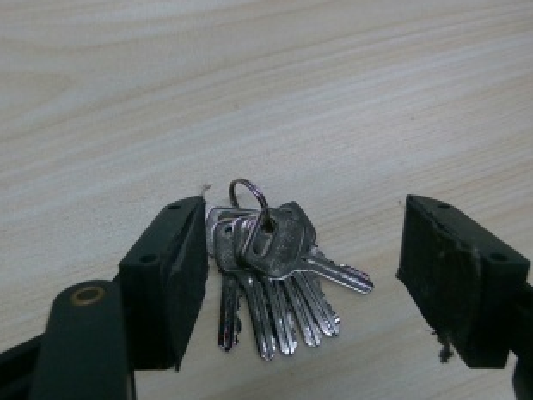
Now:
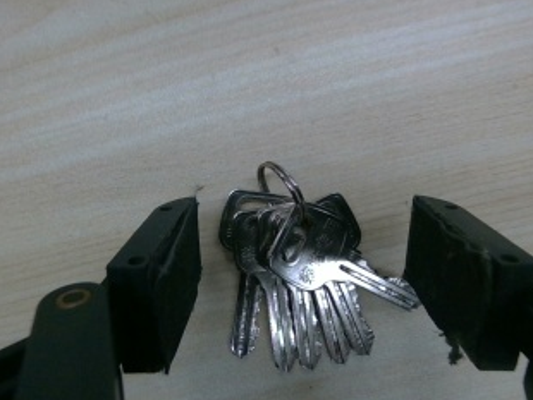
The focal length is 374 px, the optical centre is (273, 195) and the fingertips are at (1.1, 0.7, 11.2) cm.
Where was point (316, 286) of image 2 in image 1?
[284, 276]
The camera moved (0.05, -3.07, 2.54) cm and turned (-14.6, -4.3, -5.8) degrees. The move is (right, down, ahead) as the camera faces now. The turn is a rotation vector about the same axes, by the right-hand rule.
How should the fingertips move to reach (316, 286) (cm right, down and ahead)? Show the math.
Match in image 1: (284, 276)
Lens distortion: small
Without the rotation = (284, 276) rotated by (14.6, 4.3, 5.8) degrees = (308, 182)
Disparity in y = 182 − 286 = -104 px
Pixels from centre = 182 − 195 = -13 px
Depth = (focal length × move down − pixels from centre × move ahead) / disparity = (374 × (-3.07) − (-13) × 2.54) / (-104) = (-1148.18 − (-33.02)) / (-104) = -1115.16 / (-104) = 10.7 cm
Right of the camera = (x − centre x) × depth / focal length = (316 − 273) × 10.7 / 374 = 1.2 cm
Down from the camera = (y − centre y) × depth / focal length = (286 − 195) × 10.7 / 374 = 2.6 cm
From the fingertips = (right, down, depth) − fingertips = (1.2, 2.6, 10.7) − (1.1, 0.7, 11.2) = (0.1, 1.9, -0.5) cm
Between the fingers? maybe
